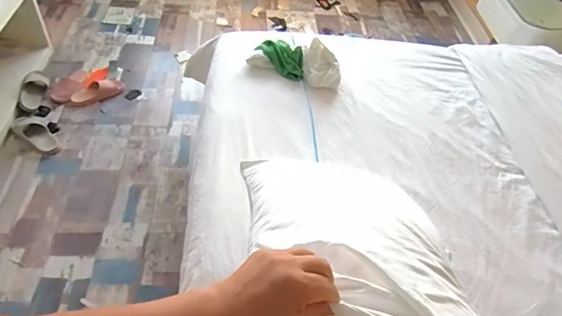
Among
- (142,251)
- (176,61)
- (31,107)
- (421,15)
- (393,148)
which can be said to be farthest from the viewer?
(421,15)

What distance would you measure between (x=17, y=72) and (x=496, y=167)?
6.301ft

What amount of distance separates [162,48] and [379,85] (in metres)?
1.248

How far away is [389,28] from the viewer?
234.9cm

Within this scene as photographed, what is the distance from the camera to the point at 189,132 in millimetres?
1791

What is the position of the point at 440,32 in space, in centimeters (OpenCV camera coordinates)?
(96.6, -76.1, 243.3)

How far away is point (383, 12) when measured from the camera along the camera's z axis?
244.8 cm

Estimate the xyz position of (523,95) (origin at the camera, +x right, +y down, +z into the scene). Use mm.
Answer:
(814, -210, 1330)

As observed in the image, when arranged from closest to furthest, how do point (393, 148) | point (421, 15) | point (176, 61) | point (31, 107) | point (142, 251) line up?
point (393, 148), point (142, 251), point (31, 107), point (176, 61), point (421, 15)

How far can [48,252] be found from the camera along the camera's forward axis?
133.7 cm

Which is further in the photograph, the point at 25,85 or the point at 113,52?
the point at 113,52

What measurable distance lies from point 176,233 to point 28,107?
0.891 metres

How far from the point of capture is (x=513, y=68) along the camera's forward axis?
141.1 centimetres

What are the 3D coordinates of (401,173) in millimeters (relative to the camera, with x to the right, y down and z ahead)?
(342, 43, 1129)

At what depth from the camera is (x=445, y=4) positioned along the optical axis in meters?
2.531

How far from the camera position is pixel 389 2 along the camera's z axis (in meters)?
2.511

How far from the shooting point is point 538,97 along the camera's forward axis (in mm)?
1306

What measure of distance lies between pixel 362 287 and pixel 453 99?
3.567 feet

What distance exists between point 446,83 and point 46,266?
1493 mm

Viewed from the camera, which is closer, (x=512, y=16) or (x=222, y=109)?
(x=222, y=109)

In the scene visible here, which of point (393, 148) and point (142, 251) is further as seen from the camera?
point (142, 251)

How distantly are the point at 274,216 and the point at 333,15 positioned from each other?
2.088 metres

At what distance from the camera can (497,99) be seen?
1.345m
